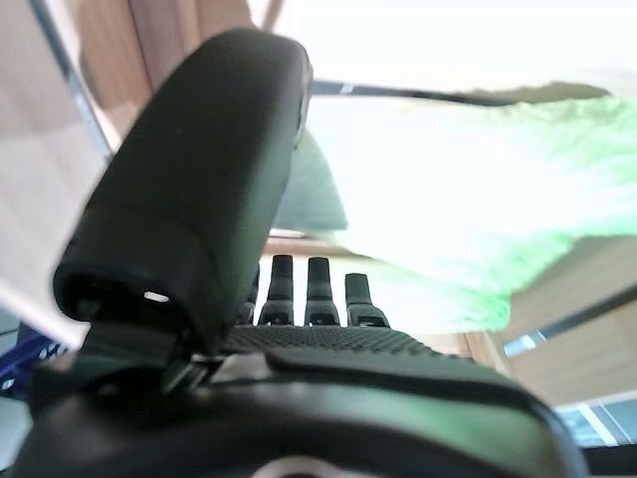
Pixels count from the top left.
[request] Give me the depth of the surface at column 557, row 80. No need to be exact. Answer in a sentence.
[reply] The image puts the surface at column 557, row 80 at a depth of 16 cm.
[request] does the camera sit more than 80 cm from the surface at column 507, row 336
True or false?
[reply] false
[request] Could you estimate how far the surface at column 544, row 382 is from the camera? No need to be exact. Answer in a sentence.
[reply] The depth of the surface at column 544, row 382 is 31 cm.
